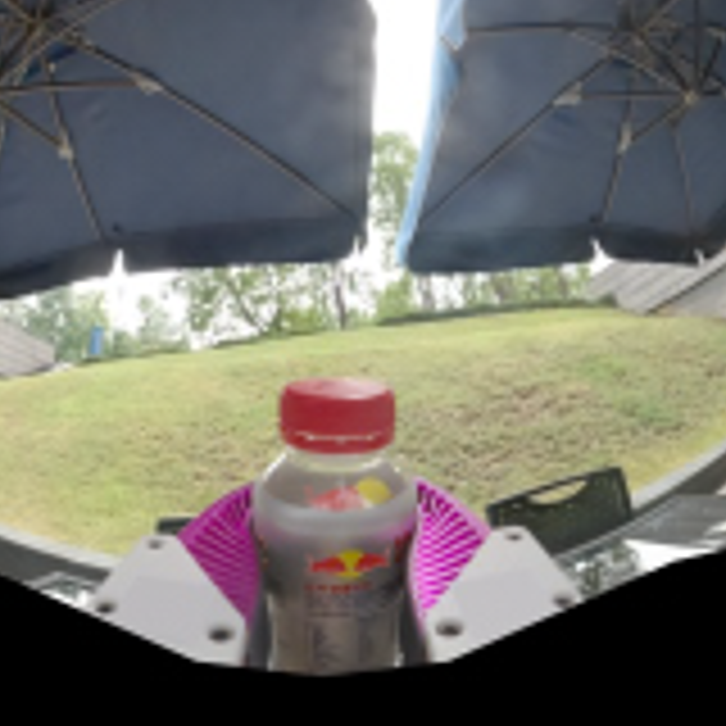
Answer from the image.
[request] So how far away from us is point (x=256, y=442) in this picture? No need to be exact. Don't use digits.
[reply] twelve feet
[request] Is point (x=483, y=419) further away from the camera than point (x=555, y=93)?
[reply] yes
[request] Is point (x=74, y=43) farther from the camera than point (x=142, y=492)?
[reply] no
[request] Tell me which of point (x=79, y=328) and point (x=465, y=469) sits nearer to the lens.
[reply] point (x=465, y=469)
